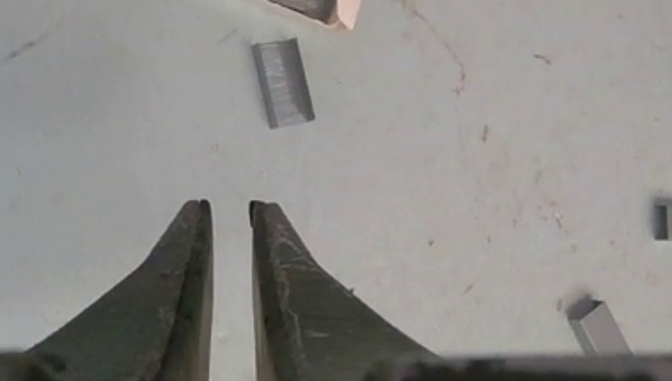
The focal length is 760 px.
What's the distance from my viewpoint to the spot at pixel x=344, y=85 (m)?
0.241 metres.

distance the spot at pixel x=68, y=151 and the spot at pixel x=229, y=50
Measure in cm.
5.7 centimetres.

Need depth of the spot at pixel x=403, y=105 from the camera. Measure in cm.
25.0 centimetres.

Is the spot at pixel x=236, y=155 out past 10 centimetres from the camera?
Yes.

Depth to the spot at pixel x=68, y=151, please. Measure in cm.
20.3 centimetres.

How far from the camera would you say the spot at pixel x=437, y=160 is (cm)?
25.4 centimetres.

